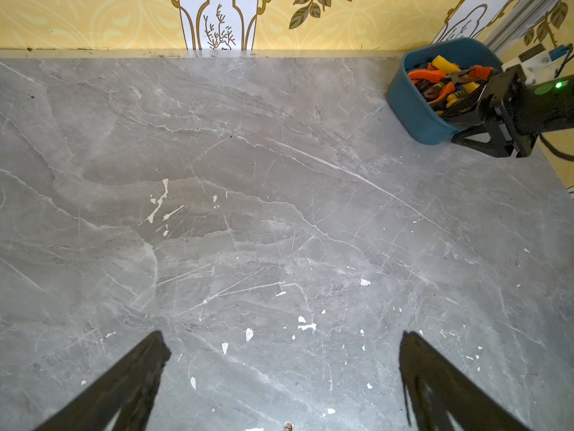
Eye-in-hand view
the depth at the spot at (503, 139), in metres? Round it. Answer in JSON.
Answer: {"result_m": 0.32}
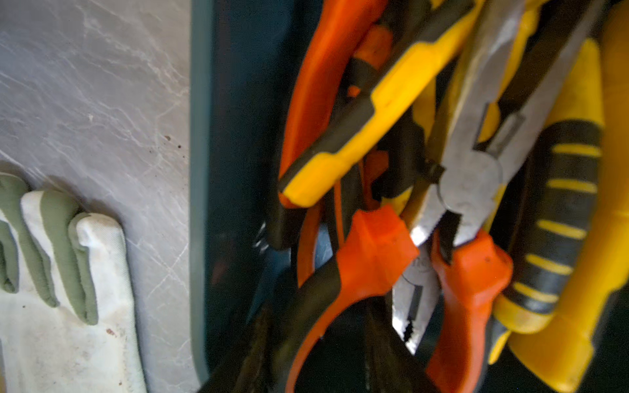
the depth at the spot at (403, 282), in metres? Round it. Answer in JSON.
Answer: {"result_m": 0.08}
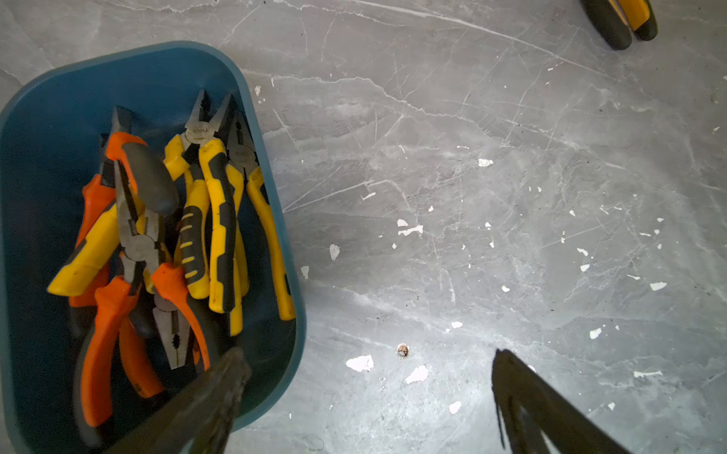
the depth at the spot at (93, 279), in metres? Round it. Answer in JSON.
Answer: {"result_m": 0.16}
